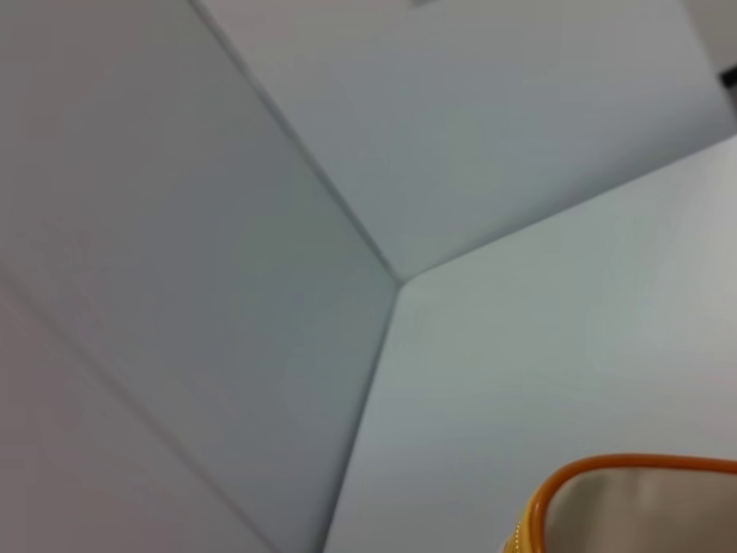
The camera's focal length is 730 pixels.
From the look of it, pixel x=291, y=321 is sixty-eight centimetres from the camera.
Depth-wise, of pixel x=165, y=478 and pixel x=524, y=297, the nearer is pixel x=165, y=478.
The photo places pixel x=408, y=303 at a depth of eighty-three centimetres.
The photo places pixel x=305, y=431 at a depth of sixty-three centimetres.
